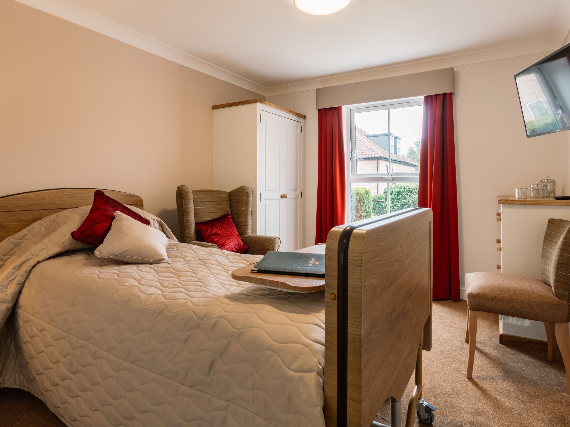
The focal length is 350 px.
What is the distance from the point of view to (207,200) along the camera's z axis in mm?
3284

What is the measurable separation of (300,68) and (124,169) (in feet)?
6.86

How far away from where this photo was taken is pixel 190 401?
3.59ft

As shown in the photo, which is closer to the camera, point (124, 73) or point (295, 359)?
point (295, 359)

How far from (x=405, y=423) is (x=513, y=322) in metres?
1.32

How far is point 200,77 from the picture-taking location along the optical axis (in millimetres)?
3591

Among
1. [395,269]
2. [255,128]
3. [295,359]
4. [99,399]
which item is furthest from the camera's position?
[255,128]

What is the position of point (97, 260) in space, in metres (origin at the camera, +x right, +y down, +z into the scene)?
(-1.01, 0.25, 1.91)

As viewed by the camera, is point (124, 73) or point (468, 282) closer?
point (468, 282)

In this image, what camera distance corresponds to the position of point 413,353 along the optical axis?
1397mm

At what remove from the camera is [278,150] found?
153 inches

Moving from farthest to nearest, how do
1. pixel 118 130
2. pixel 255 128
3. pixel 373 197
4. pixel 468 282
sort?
pixel 373 197 > pixel 255 128 > pixel 118 130 > pixel 468 282

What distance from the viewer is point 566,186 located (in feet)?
9.54

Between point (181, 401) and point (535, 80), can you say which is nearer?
point (181, 401)

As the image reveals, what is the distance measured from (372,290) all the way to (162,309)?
76 cm

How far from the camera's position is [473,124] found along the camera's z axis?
3.44 m

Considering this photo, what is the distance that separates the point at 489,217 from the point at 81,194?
3573 millimetres

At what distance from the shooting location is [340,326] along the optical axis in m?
0.83

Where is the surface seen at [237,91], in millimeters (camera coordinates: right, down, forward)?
(-552, -1419, 4087)

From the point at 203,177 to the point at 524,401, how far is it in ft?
10.3

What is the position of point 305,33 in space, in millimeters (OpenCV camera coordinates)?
(172, -1487, 2889)

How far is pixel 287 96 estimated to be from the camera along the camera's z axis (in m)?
4.48

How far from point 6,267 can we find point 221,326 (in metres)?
1.58
